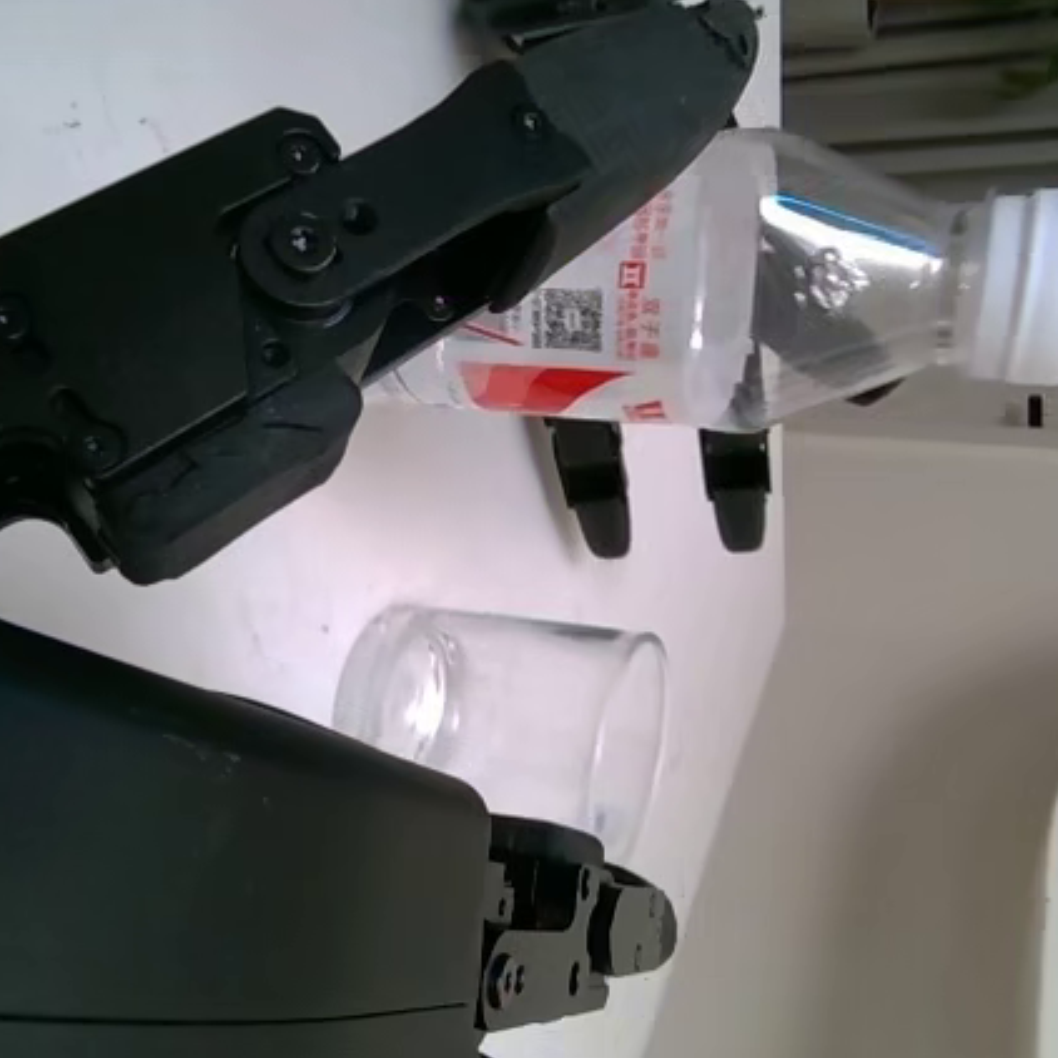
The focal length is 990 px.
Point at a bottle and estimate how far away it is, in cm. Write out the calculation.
Location: (785, 284)
Edges: (742, 429), (768, 132)
Span in pixels = √((768 - 742)² + (429 - 132)²) = 298 px
Physical span ≈ 4.8 cm
Depth = focal length × physical span / span in pixels = 990 × 4.8 / 298 = 15.9 cm
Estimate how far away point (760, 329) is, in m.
0.157
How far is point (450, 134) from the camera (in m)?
0.085
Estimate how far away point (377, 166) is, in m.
0.082
